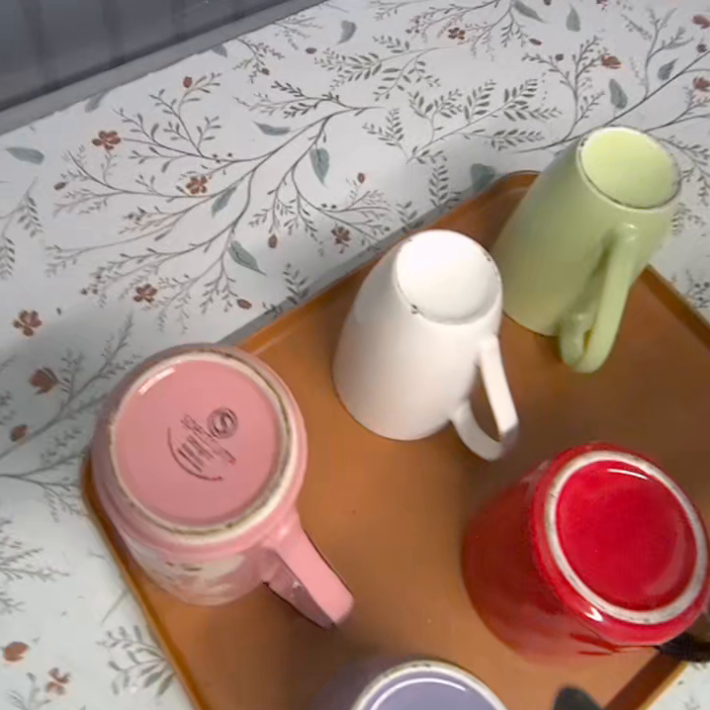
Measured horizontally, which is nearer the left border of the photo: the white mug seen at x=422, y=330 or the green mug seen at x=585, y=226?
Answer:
the white mug
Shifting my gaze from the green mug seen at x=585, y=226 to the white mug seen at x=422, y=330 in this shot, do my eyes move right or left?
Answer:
left
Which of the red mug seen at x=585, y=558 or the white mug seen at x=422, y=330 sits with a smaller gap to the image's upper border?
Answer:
the white mug
